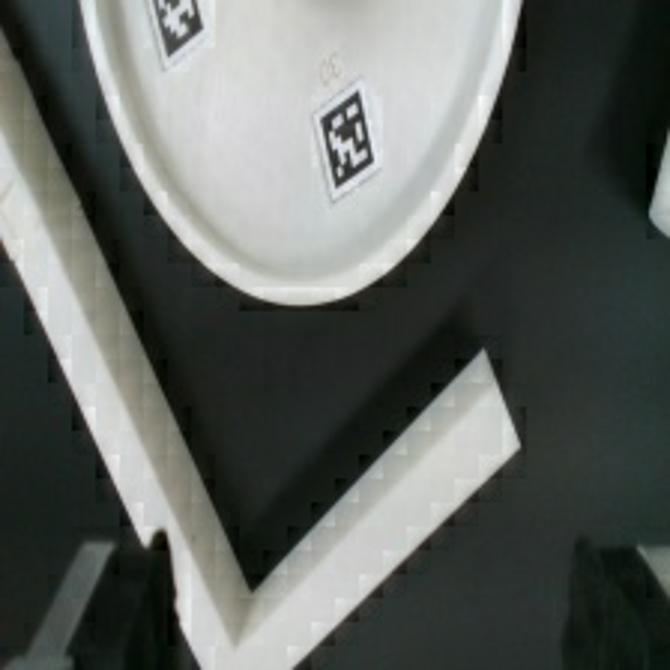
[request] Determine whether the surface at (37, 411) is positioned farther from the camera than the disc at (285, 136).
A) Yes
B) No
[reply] A
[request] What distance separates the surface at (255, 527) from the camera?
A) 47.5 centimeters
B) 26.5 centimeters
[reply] B
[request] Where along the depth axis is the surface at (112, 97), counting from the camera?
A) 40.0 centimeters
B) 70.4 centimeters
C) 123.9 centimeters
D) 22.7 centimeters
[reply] D
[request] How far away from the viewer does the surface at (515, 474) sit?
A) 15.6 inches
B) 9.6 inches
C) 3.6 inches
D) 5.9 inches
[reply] B
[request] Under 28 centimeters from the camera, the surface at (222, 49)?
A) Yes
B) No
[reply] A
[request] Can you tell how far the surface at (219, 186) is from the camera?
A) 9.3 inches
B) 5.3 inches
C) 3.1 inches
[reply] A
